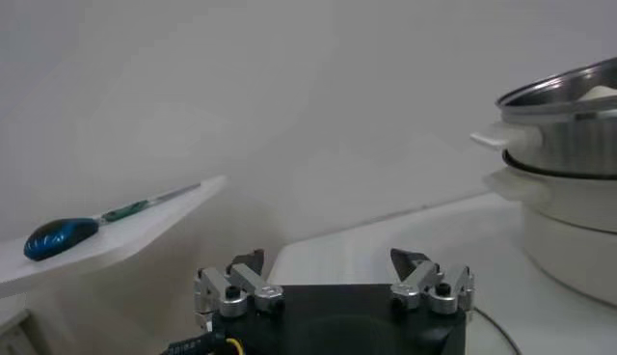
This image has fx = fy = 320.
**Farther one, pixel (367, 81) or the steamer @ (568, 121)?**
Pixel (367, 81)

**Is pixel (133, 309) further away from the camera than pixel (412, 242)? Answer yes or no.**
Yes

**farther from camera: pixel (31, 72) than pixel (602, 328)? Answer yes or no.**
Yes

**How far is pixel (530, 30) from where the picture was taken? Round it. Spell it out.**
Twenty-three inches

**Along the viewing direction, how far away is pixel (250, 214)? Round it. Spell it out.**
Twenty-nine inches

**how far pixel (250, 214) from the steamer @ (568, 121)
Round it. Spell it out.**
Twenty-four inches

